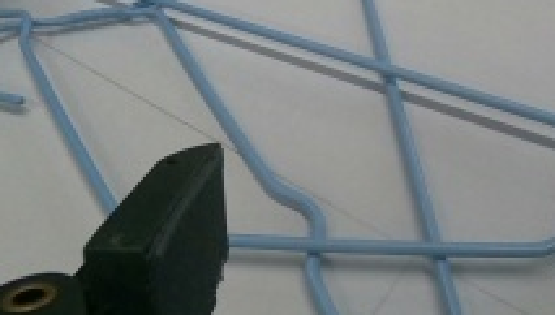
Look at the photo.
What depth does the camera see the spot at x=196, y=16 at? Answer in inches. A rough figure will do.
roughly 11in

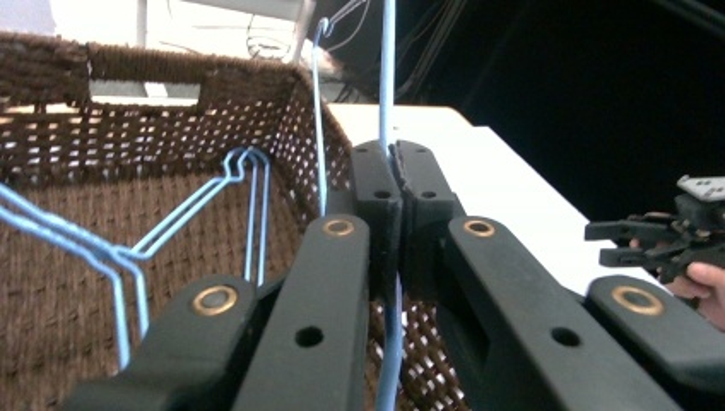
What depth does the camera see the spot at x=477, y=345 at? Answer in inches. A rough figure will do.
roughly 3in

